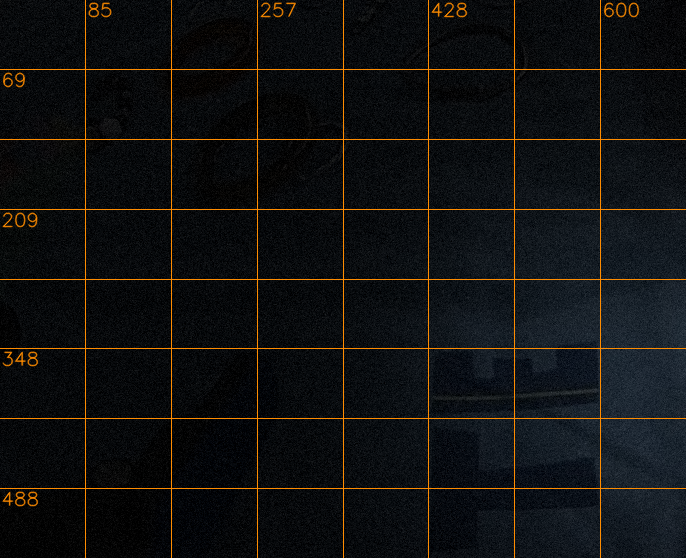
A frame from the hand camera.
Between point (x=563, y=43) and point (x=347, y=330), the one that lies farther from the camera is point (x=563, y=43).
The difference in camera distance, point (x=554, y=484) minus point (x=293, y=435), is -1.5 inches.
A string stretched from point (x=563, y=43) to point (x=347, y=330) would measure 7.9 inches.
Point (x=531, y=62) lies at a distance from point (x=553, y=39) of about 1.0 inches.
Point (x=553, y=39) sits 11.0 inches from the camera.
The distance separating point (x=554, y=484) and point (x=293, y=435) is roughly 3.8 inches.
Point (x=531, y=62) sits 10.7 inches from the camera.
